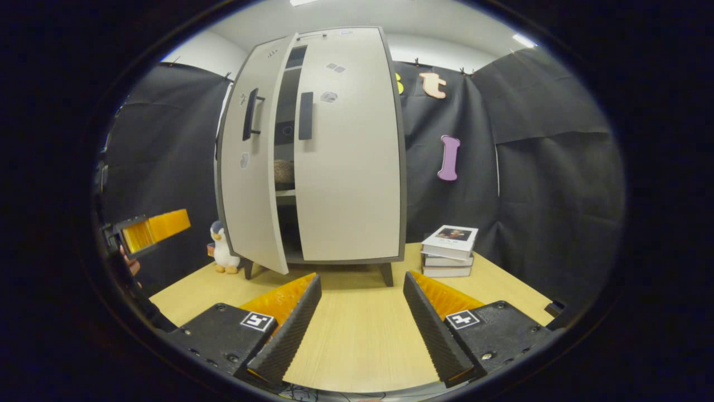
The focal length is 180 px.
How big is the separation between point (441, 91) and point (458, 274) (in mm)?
1165

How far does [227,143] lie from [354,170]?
348 millimetres

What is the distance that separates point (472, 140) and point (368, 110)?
84.2 cm

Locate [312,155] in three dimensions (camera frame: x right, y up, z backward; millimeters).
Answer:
(-104, 130, -384)

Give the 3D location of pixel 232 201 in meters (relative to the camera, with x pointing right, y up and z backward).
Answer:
(-0.303, 0.010, -0.351)

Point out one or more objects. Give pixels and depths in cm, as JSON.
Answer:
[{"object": "brownish shoe", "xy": [283, 172], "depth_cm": 40.8}, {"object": "wooden table", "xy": [357, 340], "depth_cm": 27.1}, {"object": "shoe cabinet", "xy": [335, 151], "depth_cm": 38.6}]

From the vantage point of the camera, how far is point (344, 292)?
458 mm

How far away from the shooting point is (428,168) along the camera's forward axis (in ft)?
2.996

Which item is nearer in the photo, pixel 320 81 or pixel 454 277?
pixel 320 81

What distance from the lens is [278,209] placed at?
0.718m

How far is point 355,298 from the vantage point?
16.92 inches

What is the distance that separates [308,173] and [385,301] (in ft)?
1.379

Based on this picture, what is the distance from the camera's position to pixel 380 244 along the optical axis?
444 mm

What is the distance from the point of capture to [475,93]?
30.70 inches

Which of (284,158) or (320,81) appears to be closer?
(320,81)

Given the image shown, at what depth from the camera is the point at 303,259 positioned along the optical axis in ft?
1.443

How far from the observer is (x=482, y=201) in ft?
2.952

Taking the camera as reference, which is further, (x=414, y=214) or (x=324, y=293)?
(x=414, y=214)
